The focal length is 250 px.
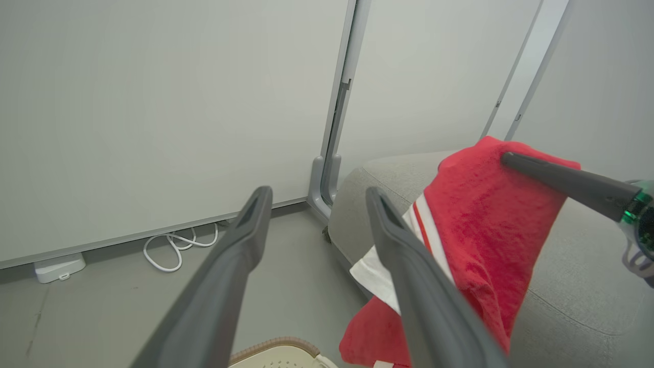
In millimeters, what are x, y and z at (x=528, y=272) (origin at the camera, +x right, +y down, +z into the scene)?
(141, 67, 169)

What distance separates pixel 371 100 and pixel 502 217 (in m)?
0.738

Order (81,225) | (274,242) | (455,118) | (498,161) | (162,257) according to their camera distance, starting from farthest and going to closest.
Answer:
(455,118), (274,242), (162,257), (81,225), (498,161)

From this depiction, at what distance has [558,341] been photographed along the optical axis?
28.6 centimetres

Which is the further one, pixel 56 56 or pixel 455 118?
pixel 455 118

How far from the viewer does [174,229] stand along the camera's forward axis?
67.3cm

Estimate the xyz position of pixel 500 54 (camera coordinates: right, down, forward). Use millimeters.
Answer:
(824, -579, 1149)

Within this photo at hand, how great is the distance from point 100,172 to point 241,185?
32.1 centimetres

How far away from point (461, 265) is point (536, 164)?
90mm

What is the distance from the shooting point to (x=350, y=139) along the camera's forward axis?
2.928ft

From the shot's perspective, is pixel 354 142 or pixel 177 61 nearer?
pixel 177 61

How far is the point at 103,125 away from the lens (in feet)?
1.585

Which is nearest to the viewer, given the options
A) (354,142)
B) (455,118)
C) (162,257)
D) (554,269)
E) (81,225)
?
(554,269)

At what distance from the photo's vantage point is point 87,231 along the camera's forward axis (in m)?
0.551

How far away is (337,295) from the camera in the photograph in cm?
65.4

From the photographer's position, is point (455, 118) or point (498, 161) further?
point (455, 118)

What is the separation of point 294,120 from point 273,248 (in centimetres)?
39.1

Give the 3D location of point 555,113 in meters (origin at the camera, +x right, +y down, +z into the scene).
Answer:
(1.092, -0.306, 1.150)

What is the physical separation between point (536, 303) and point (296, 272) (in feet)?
1.756

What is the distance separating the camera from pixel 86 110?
0.456m

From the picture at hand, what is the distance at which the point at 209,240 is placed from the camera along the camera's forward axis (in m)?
0.741

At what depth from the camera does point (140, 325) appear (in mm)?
502

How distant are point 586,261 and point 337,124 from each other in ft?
2.177
